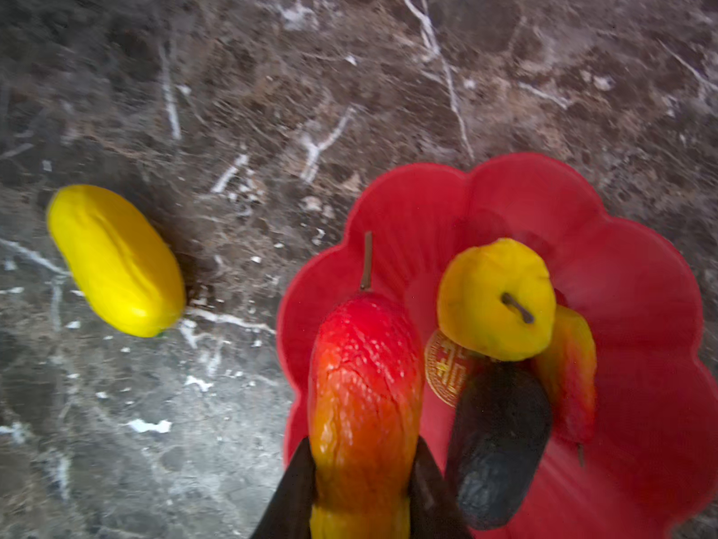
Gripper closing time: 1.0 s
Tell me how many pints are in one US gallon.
One US gallon contains 8 US pints.
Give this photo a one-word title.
Fruit
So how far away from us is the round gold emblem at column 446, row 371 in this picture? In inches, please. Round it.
8
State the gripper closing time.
1.0 s
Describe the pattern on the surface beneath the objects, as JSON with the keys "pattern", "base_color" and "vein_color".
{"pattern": "marbled", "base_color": "grey-brown", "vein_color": "white"}
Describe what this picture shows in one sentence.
A gripper holds a red and yellow fruit-like object over a scalloped red dish with more fruit-like objects in it, while a yellow one lies on the marbled surface to the left.
